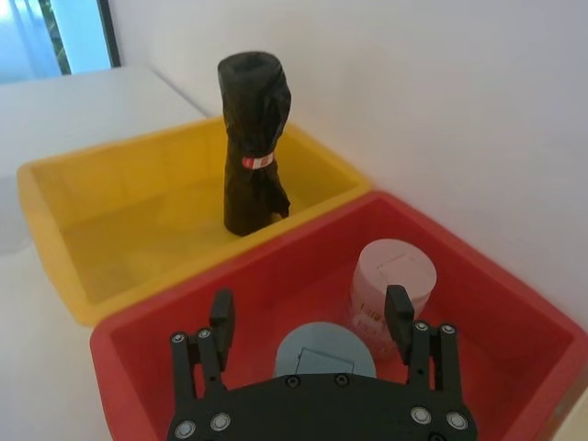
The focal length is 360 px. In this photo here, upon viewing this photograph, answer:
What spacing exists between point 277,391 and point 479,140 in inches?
8.32

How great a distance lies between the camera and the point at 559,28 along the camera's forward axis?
0.614 ft

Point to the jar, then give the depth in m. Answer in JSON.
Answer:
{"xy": [323, 353], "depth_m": 0.175}

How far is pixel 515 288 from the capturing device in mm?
238

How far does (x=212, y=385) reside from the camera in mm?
124

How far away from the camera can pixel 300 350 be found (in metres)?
0.175

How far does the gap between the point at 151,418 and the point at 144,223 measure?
213 mm

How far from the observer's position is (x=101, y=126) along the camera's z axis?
0.472m

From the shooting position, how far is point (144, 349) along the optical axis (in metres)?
0.213

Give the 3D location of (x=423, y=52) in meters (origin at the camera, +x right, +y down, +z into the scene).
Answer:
(0.088, -0.116, 0.248)

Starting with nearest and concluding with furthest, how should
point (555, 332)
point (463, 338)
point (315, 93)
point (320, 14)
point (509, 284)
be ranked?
1. point (555, 332)
2. point (509, 284)
3. point (463, 338)
4. point (320, 14)
5. point (315, 93)

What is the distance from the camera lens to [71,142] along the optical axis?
1.446 feet

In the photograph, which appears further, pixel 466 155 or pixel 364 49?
pixel 364 49

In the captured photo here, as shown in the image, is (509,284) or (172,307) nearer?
(172,307)

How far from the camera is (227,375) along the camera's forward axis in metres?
0.245

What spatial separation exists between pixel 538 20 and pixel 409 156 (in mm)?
117

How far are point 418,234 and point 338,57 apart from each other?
163 mm

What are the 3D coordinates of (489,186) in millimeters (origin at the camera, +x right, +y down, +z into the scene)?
(133, -23, 245)
